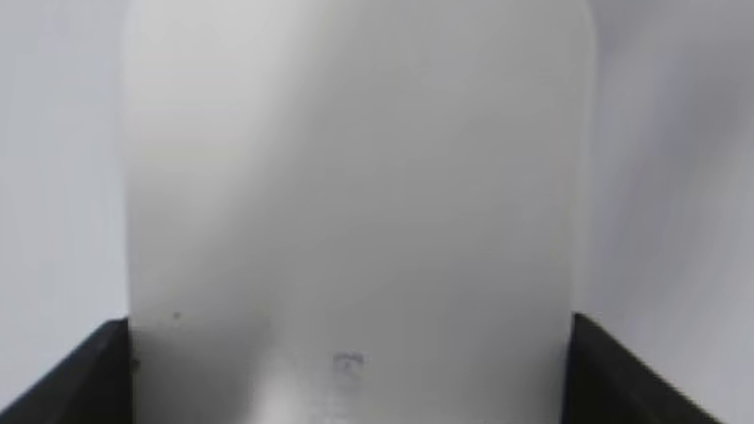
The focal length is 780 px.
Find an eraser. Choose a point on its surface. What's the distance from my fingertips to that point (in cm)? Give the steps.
Where the fingertips would meet: pixel (341, 369), depth: about 12.1 cm
Eraser: pixel (354, 218), depth: about 10.7 cm
Ahead = object depth - fingertip depth = 10.7 - 12.1 = -1.4 cm
Right of the fingertips: about 0.2 cm
Down from the fingertips: about -2.4 cm
Straight-line distance = sqrt(ahead^2 + right^2 + down^2) = sqrt((-1.4)^2 + 0.2^2 + (-2.4)^2) = 2.8 cm
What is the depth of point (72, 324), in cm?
20.0
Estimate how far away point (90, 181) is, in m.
0.192
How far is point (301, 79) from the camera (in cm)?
10.4
